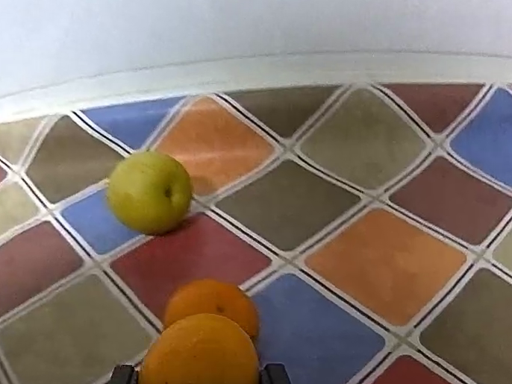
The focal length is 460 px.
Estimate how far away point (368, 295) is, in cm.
21.5
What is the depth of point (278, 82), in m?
0.302
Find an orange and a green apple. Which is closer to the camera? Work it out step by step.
Orange: at (198, 374), depth ≈ 10.7 cm
Green apple: at (148, 196), depth ≈ 25.0 cm
Compare the depths: 10.7 < 25.0
Closer to the camera: orange
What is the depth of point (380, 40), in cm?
28.7
